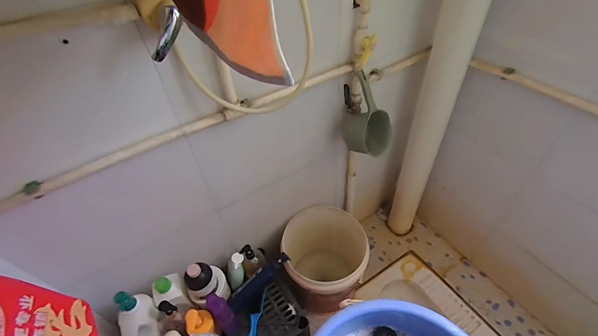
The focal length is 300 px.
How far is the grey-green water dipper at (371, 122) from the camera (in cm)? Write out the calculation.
Endpoints: (366, 75), (348, 148)
Physical size ≈ 21.9 cm
Size in the image = √((366 − 348)² + (148 − 75)²) = 75 px
Distance from the camera = focal length × physical size / size in the image = 300 × 21.9 / 75 = 87.6 cm
